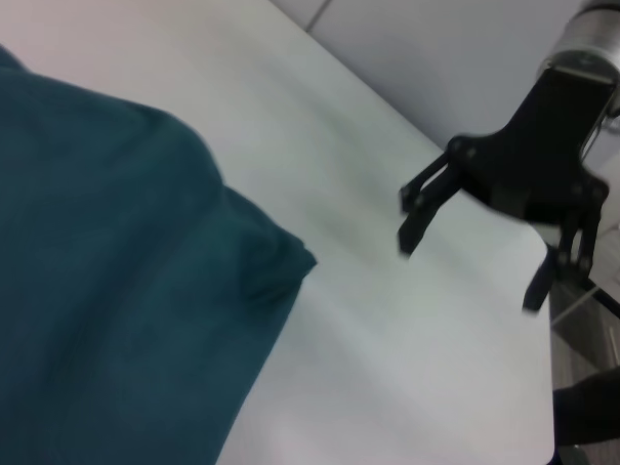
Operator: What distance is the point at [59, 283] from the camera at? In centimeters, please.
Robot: 31.0 centimetres
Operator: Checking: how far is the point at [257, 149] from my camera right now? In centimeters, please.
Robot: 51.4 centimetres
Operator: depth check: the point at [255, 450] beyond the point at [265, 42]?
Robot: nope
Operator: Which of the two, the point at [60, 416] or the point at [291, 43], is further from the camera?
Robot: the point at [291, 43]
